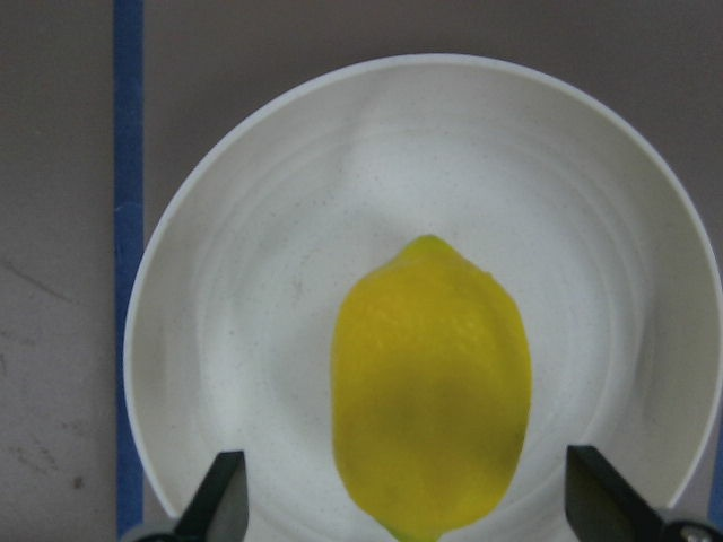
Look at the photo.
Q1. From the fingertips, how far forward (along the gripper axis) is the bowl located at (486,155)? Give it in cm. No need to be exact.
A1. 3 cm

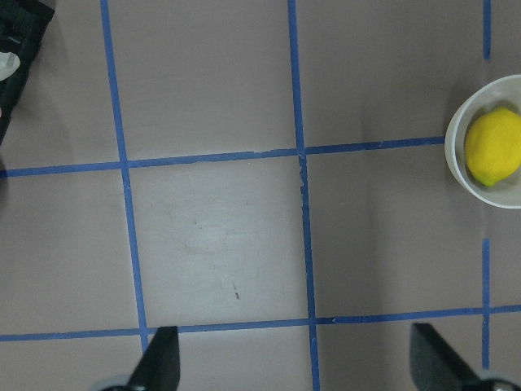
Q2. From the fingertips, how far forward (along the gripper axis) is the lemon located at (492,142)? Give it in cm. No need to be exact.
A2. 29 cm

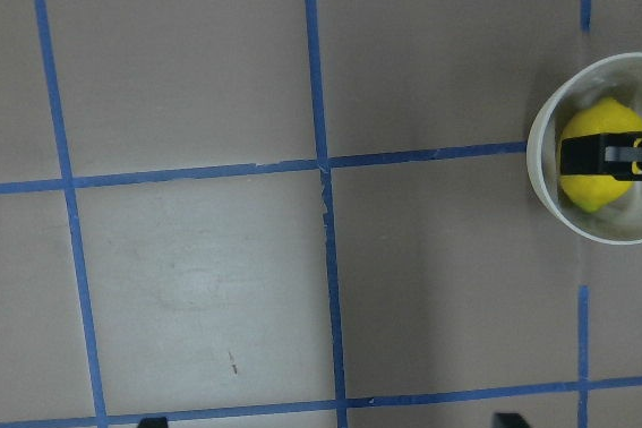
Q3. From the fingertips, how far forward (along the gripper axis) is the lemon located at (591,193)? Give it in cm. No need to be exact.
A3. 29 cm

